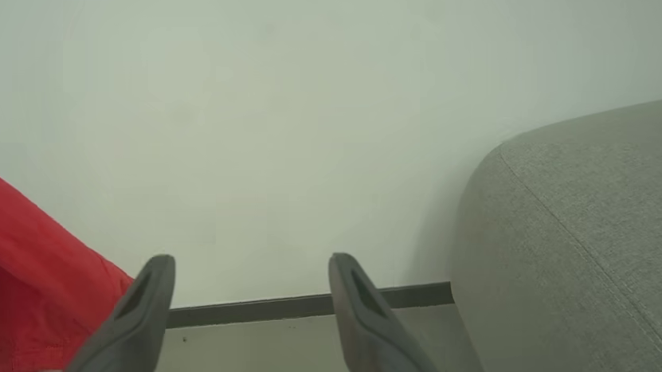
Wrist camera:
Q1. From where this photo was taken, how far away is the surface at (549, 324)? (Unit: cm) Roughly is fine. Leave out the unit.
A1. 31

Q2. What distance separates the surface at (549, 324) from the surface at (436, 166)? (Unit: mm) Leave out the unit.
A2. 303

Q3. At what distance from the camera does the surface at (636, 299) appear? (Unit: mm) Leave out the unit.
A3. 254

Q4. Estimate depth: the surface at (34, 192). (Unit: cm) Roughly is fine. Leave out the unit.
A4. 60

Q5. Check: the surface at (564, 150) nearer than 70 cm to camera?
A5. yes

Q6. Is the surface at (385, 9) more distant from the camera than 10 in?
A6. yes

